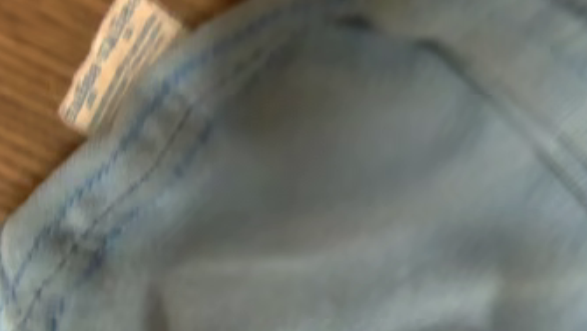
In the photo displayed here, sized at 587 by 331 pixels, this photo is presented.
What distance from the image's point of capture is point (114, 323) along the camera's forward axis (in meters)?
0.113

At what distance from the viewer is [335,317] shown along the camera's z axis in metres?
0.105

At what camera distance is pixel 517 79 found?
8.6 centimetres

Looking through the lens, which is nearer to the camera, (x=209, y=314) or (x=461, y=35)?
(x=461, y=35)

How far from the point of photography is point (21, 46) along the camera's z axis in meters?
0.100

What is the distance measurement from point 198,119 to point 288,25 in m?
0.022

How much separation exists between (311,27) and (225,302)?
53 mm

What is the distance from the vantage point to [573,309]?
0.320 feet

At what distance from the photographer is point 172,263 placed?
108 millimetres

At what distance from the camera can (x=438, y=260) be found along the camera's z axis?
9.9cm

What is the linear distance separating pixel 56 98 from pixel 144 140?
0.057 ft

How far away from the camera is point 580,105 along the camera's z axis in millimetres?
86

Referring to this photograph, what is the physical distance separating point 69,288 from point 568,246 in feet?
0.304

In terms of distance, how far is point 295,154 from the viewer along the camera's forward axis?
0.315ft

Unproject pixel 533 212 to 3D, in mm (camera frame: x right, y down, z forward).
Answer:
(40, 8, 93)

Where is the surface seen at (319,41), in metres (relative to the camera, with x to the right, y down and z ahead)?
(0.004, -0.019, 0.090)

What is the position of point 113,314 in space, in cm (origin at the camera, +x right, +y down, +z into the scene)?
(-3.5, 2.9, 11.2)

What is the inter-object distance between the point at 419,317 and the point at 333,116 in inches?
1.61

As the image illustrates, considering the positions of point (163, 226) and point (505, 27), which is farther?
point (163, 226)
